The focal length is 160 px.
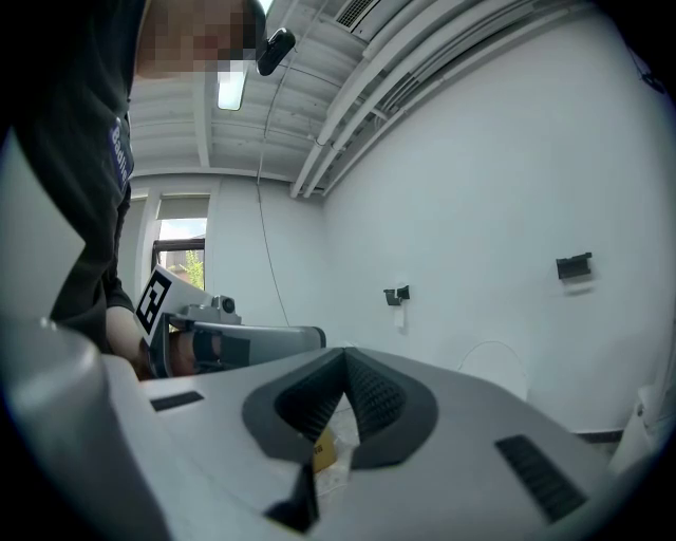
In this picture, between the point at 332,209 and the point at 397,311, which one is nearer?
the point at 397,311

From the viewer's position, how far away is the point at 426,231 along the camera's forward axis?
3.395ft

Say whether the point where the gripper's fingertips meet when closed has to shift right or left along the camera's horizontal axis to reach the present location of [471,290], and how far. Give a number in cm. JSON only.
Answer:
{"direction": "right", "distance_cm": 78.1}

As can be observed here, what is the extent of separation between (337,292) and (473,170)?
5.883 feet

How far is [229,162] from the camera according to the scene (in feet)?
4.964

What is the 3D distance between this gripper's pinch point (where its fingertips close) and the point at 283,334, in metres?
0.037

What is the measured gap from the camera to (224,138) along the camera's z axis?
4.110 ft

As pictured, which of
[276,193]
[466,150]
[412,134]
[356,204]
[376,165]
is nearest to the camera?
[466,150]

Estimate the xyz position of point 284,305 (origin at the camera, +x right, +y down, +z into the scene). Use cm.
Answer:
(-66.3, 43.8, 175.5)

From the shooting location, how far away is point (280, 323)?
168.5 cm

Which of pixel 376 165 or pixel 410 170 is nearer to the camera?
pixel 410 170

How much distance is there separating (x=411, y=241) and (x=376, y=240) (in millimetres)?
366

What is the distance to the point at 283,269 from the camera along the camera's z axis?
6.027 ft

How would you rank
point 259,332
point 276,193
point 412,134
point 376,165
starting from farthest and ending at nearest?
point 276,193 → point 376,165 → point 412,134 → point 259,332

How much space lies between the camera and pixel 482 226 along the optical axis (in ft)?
2.383

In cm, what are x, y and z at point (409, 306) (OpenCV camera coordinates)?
(52.6, 30.3, 116.8)

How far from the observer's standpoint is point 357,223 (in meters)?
1.657

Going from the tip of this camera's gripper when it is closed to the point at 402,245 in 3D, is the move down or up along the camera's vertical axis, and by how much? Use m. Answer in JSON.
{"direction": "up", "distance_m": 0.231}

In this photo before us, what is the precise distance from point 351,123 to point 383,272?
4.489 ft

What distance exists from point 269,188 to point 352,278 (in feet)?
5.428

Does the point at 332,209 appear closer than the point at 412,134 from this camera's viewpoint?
No

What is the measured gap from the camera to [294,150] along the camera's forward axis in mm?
1682

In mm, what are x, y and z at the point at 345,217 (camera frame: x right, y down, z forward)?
(47, -601, 1821)

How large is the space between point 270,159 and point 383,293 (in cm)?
211.5

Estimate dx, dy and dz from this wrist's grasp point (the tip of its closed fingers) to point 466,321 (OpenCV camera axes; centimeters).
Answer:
(77.5, 27.8, 70.1)

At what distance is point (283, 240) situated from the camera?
6.270 feet

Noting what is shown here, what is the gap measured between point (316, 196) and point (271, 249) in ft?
3.591
